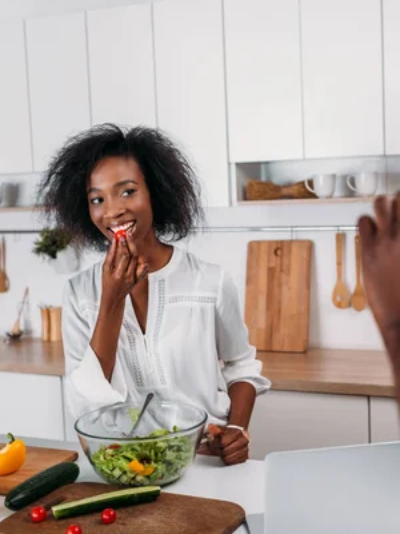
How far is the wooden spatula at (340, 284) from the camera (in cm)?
316.8
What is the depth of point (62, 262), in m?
3.62
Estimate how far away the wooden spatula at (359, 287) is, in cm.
314.6
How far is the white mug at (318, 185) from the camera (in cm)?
288.7
